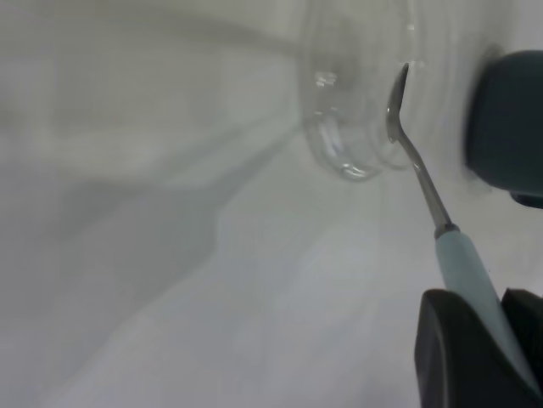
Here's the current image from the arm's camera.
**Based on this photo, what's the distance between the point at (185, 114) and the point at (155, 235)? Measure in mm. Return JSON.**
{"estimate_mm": 36}

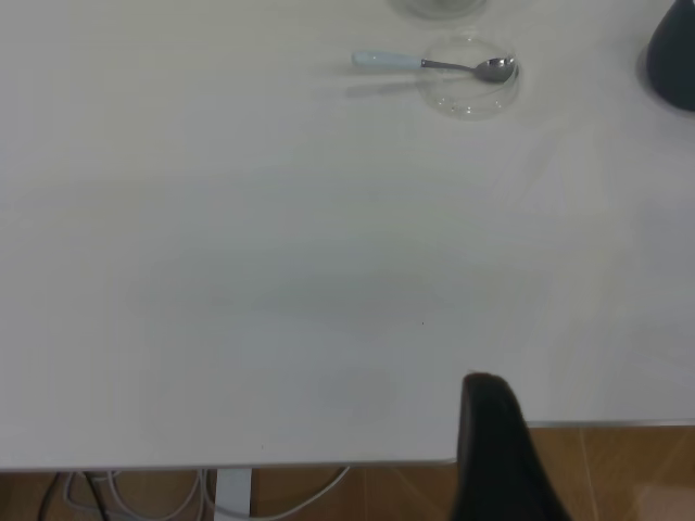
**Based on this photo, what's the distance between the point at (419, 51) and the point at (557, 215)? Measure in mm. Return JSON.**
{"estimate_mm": 192}

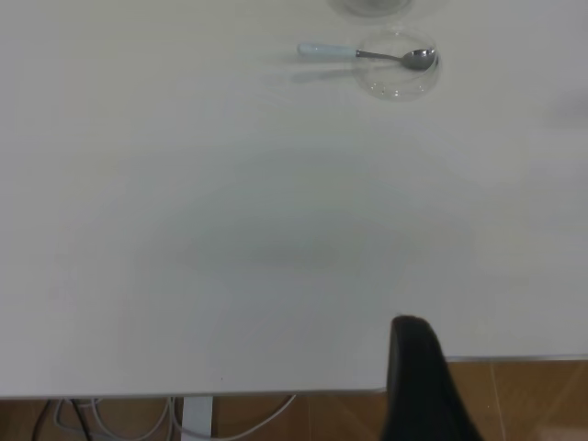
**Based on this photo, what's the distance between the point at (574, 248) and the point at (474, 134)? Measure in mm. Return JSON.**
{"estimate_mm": 137}

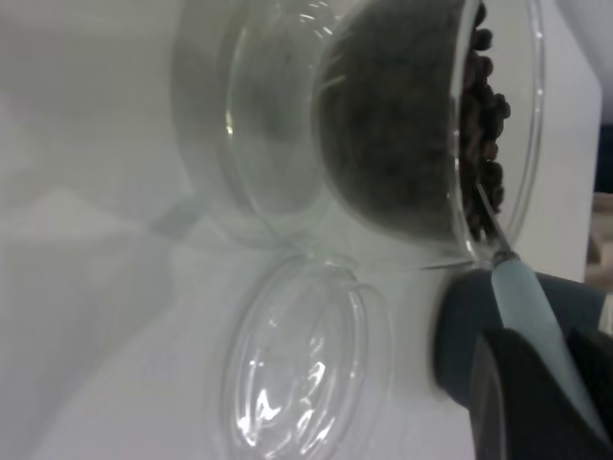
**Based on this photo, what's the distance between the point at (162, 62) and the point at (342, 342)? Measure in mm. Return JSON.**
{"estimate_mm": 147}

